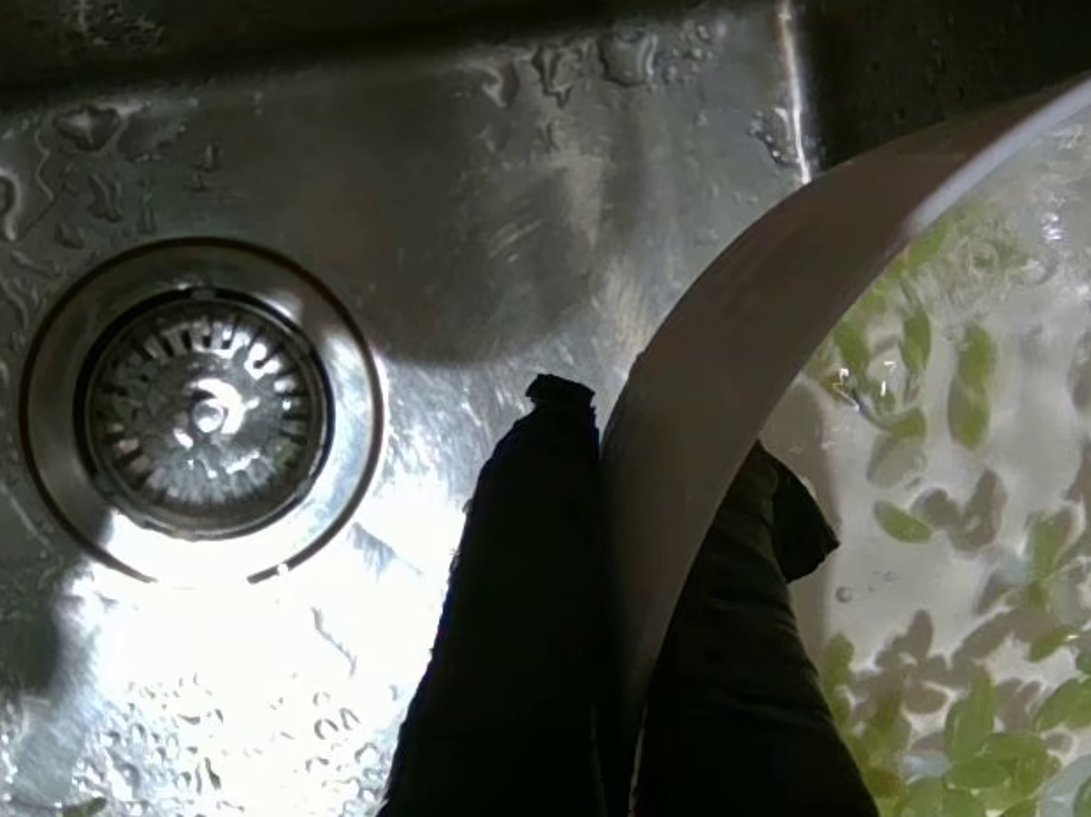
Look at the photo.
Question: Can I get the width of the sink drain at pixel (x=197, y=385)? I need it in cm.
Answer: 11.4 cm

